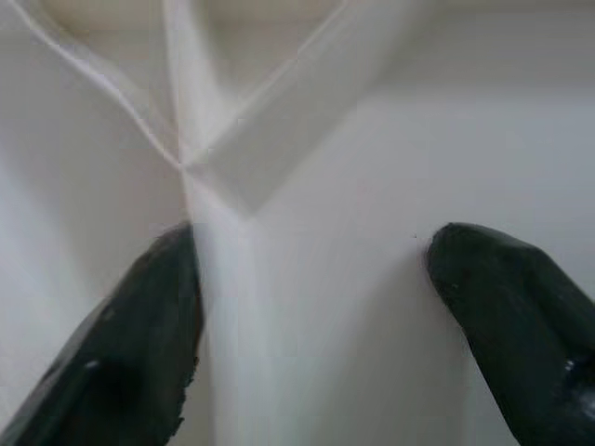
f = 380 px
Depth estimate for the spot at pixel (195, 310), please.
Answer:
~0.08 m.
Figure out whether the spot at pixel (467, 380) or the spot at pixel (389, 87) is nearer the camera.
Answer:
The spot at pixel (467, 380).
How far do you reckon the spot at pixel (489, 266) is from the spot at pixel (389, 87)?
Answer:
~0.06 m.
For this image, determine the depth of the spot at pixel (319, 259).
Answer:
~0.10 m.
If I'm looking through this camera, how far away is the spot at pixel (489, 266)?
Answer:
~0.07 m.
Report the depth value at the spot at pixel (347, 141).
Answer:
~0.11 m.
